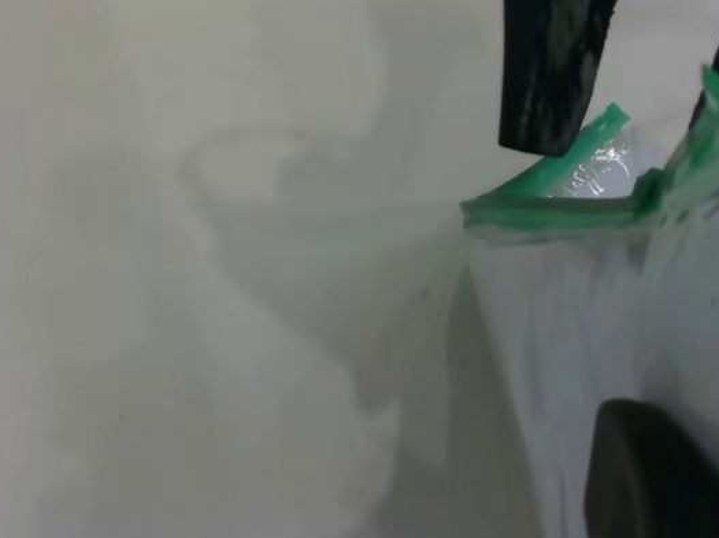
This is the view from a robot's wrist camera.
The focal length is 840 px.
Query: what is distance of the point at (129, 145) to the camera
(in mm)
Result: Approximately 340 millimeters
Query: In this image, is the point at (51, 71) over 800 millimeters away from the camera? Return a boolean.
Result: False
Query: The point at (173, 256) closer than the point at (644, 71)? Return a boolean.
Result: True
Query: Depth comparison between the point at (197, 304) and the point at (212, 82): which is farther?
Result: The point at (212, 82)
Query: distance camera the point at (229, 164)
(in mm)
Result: Approximately 340 millimeters
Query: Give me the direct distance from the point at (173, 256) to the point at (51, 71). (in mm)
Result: Approximately 106 millimeters
